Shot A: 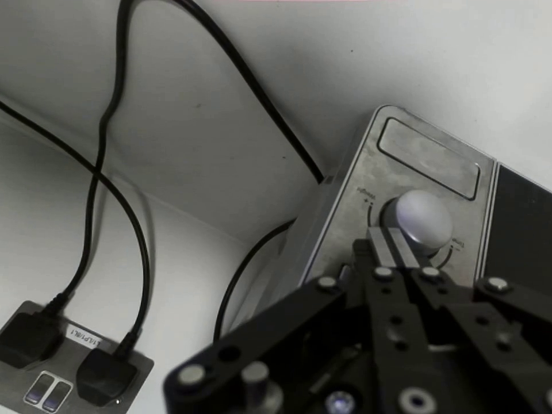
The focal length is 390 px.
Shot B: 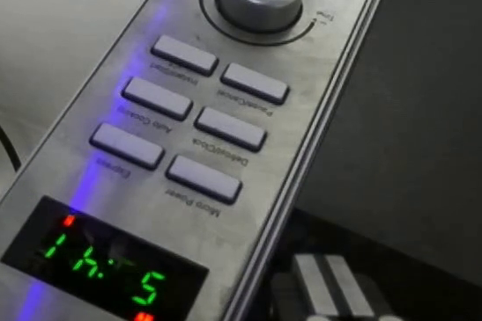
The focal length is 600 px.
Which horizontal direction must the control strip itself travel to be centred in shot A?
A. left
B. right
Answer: A.
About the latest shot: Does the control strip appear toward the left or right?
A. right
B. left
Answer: B.
